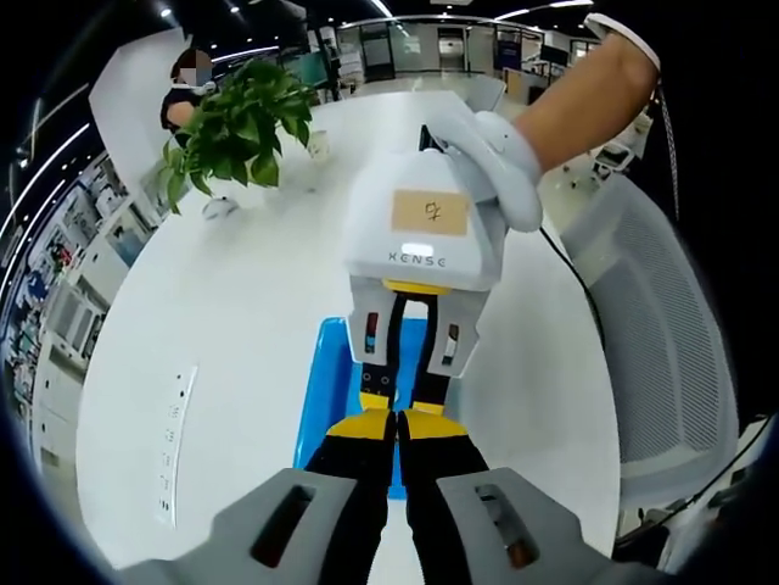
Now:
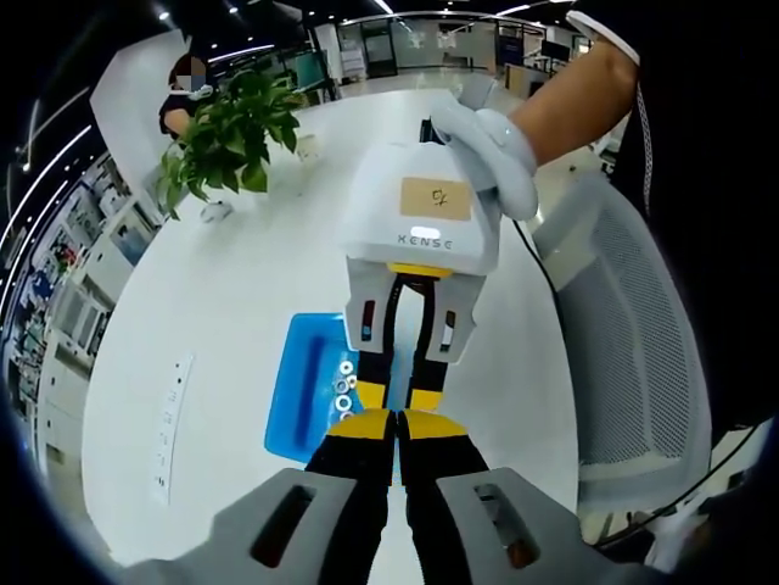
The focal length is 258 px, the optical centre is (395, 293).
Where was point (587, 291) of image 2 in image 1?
[616, 292]
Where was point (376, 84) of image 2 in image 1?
[376, 87]
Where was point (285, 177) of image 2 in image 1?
[295, 173]
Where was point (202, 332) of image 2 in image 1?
[207, 338]
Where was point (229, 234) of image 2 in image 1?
[235, 232]
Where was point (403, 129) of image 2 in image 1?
[415, 129]
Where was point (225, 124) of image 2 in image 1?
[236, 111]
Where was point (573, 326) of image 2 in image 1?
[603, 326]
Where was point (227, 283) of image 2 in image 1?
[234, 284]
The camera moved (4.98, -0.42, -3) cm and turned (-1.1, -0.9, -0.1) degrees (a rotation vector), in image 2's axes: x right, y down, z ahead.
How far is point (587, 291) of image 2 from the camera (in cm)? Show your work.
In image 1: (616, 292)
Lens distortion: too large to triangulate
Depth by eye ~ 30.2 cm
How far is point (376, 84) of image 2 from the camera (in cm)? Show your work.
In image 1: (376, 87)
Lens distortion: too large to triangulate
Depth by eye ~ 392.7 cm
